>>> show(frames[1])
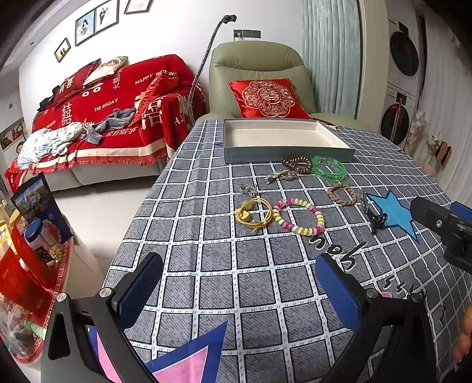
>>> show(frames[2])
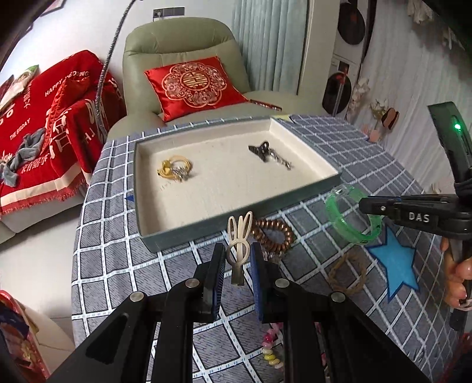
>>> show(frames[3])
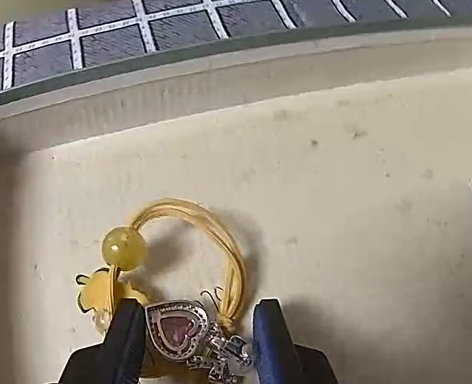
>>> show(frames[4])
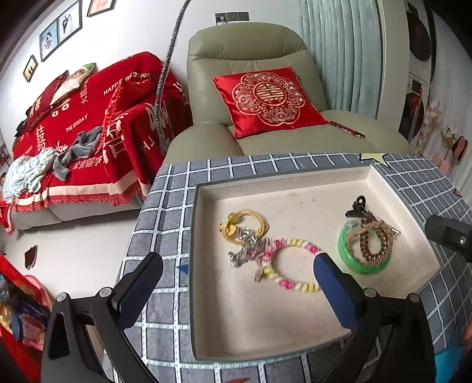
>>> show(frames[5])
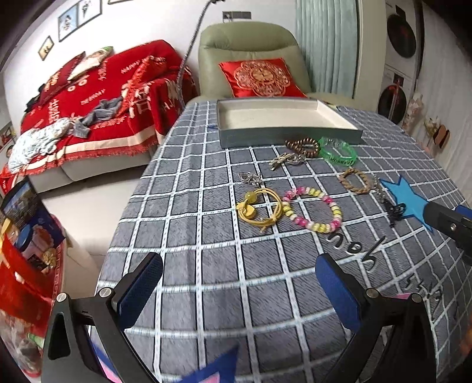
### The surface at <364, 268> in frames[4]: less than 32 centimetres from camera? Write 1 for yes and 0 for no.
1

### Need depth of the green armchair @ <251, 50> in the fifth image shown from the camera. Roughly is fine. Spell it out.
Ninety-two centimetres

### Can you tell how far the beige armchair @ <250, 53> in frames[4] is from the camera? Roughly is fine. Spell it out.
Seventy-four centimetres

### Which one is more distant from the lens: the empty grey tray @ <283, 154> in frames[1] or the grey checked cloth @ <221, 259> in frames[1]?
The empty grey tray

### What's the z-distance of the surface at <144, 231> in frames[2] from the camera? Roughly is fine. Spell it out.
Eighteen centimetres

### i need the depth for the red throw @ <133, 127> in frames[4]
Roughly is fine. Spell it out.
Fifty-six centimetres

